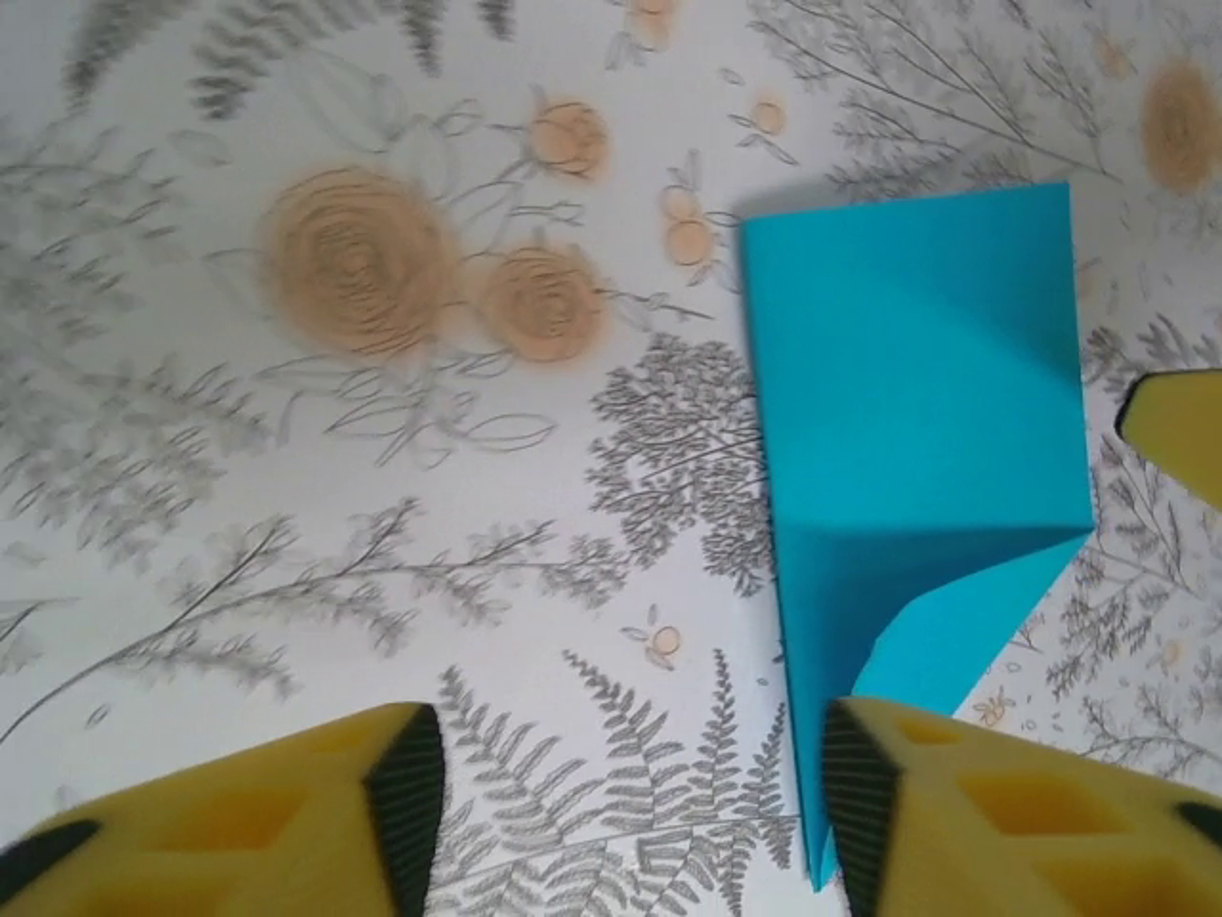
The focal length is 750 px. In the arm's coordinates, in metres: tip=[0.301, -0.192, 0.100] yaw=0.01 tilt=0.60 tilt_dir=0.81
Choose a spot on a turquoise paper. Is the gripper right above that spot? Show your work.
Turquoise paper: pixel (913, 323)
Spot straight below the gripper: (469, 598)
Offset right in the picture ≈ 0.121 m
Offset up in the picture ≈ 0.066 m
Picture right, in the arm's axes = (cos(yaw), sin(yaw)) = (cos(0.01), sin(0.01)) = (1.000, 0.010)
Picture up, in the arm's axes = (-sin(yaw), cos(yaw)) = (-0.010, 1.000)
Move = offset right · picture right + offset up · picture up = 0.121 · (1.000, 0.010) + 0.066 · (-0.010, 1.000) = (0.120, 0.067) m
New position = tip + move = (0.301, -0.192) + (0.120, 0.067) = (0.421, -0.125) m
Length of the move = √(0.120² + 0.067²) = 0.137 m
Lined up (within 0.02 m)? 0.137 ≥ 0.02, so no
